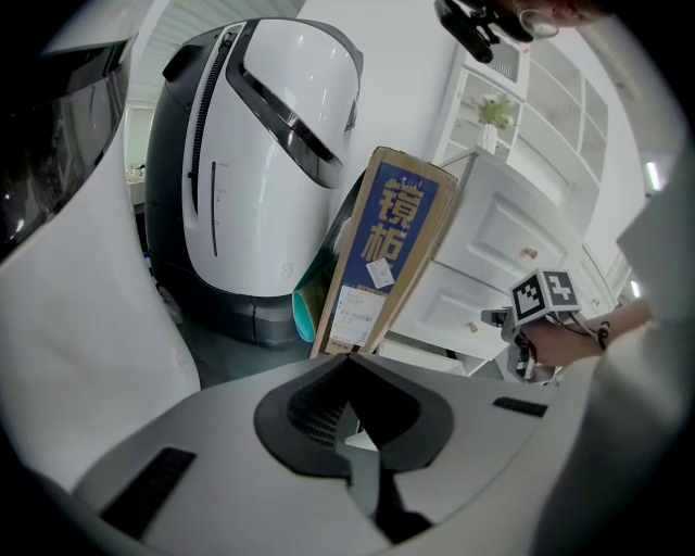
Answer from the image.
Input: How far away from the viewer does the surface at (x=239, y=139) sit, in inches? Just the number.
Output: 9.8
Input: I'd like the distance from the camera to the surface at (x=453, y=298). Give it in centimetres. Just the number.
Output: 33.5
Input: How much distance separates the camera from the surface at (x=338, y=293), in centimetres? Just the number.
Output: 36.5
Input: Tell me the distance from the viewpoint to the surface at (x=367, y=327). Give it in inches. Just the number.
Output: 15.7
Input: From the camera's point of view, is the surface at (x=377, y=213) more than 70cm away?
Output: No.
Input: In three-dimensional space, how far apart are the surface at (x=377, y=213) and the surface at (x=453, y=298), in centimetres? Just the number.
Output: 25.6
